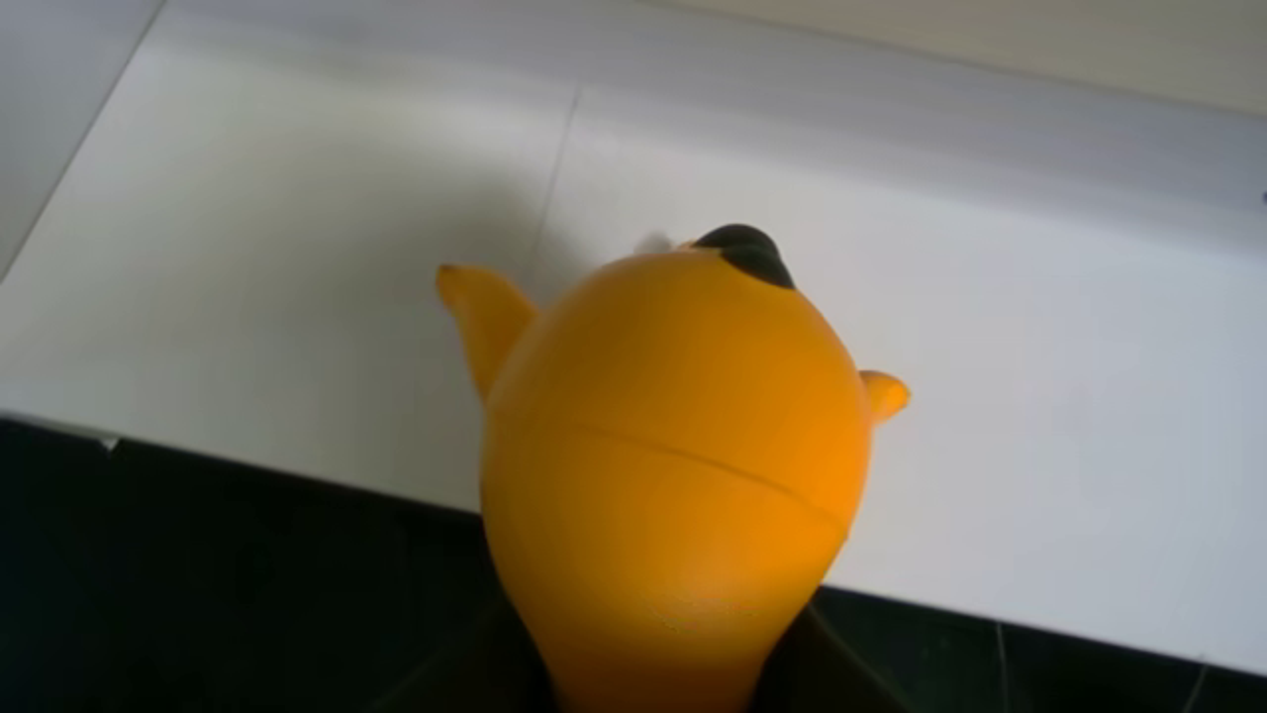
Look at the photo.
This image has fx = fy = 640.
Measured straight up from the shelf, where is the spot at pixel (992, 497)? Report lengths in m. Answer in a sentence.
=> The spot at pixel (992, 497) is 0.000 m above the shelf.
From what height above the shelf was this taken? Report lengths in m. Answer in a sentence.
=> The lens's height over the shelf is 0.186 m.
